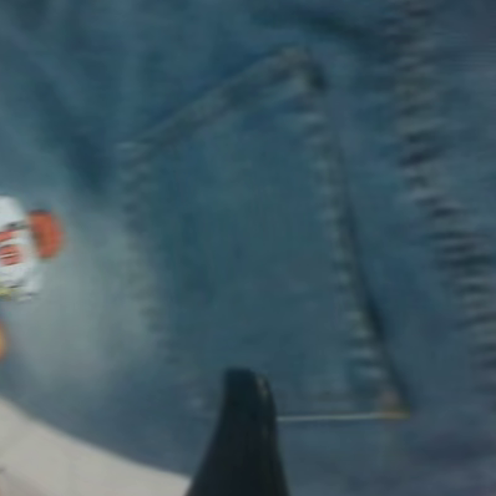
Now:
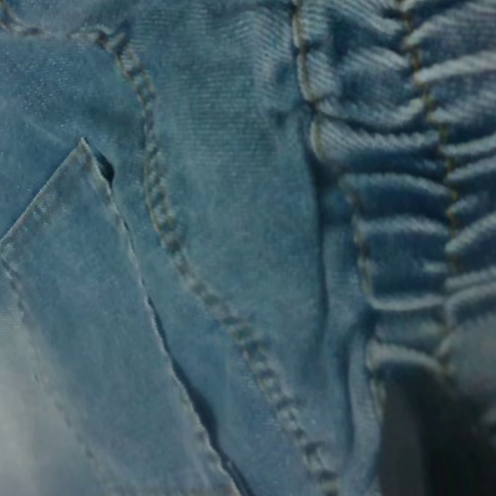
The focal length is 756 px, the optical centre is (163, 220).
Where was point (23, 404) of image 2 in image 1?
[101, 309]
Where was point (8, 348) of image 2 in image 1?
[100, 251]
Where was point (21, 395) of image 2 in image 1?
[102, 300]
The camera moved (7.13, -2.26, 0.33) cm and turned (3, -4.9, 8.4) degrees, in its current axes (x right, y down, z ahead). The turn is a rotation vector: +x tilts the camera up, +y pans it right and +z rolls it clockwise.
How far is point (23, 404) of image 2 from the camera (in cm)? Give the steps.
Match in image 1: (101, 309)
Lens distortion: small
With the camera's turn undone = (101, 309) rotated by (-3, 4.9, -8.4) degrees = (182, 352)
Disparity in x = 182 - 23 = 159 px
Pixels from centre = 182 - 163 = 19 px
Depth = (focal length × move right - pixels from centre × move ahead) / disparity = (756 × 7.13 - 19 × 0.33) / 159 = (5390.28 - 6.27) / 159 = 5384.01 / 159 = 33.9 cm
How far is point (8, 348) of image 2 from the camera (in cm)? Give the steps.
Match in image 1: (100, 251)
Lens distortion: small
With the camera's turn undone = (100, 251) rotated by (-3, 4.9, -8.4) degrees = (173, 295)
Disparity in x = 173 - 8 = 165 px
Pixels from centre = 173 - 163 = 10 px
Depth = (focal length × move right - pixels from centre × move ahead) / disparity = (756 × 7.13 - 10 × 0.33) / 165 = (5390.28 - 3.3) / 165 = 5386.98 / 165 = 32.6 cm
